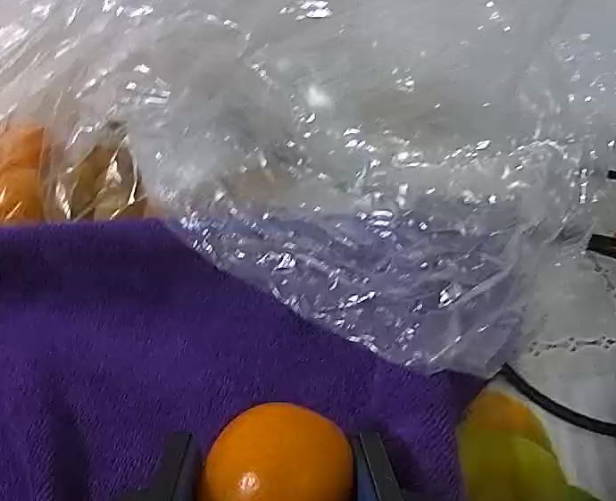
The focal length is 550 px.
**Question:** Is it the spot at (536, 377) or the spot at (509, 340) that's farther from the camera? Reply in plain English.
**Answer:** In this photo, of the spot at (536, 377) and the spot at (509, 340), the more distant one is the spot at (536, 377).

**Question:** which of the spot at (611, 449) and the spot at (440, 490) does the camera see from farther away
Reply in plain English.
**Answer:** Depth comparison of the spot at (611, 449) and the spot at (440, 490): the farther is the spot at (611, 449).

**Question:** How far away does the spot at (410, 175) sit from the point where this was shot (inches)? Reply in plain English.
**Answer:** The depth of the spot at (410, 175) is 6.8 inches.

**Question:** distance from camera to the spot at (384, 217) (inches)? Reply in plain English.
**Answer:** The distance from the camera to the spot at (384, 217) is 6.5 inches.

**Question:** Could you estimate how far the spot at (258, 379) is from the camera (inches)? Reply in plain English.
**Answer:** The z-distance from the camera to the spot at (258, 379) is 6.6 inches.

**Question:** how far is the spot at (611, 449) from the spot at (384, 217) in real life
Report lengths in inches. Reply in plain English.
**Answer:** The distance of the spot at (384, 217) from the spot at (611, 449) is about 4.1 inches.

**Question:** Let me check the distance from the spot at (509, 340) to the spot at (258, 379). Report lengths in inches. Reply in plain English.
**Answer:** The actual distance between the spot at (509, 340) and the spot at (258, 379) is close to 3.1 inches.

